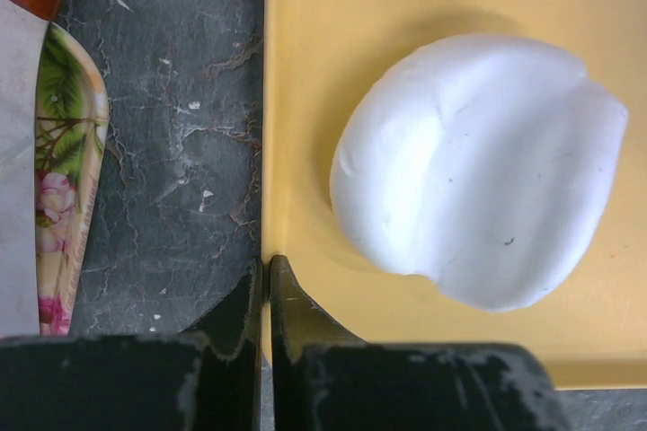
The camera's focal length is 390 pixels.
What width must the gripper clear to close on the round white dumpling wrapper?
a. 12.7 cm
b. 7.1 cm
b
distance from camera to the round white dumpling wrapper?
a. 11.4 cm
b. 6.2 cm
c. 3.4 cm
a
